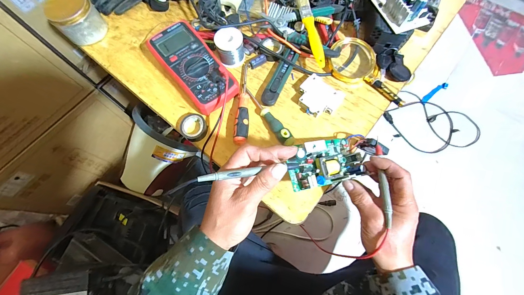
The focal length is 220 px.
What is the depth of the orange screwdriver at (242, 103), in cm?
41.4
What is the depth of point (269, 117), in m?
0.396
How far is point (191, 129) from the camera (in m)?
0.396
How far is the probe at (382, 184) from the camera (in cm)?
32.5
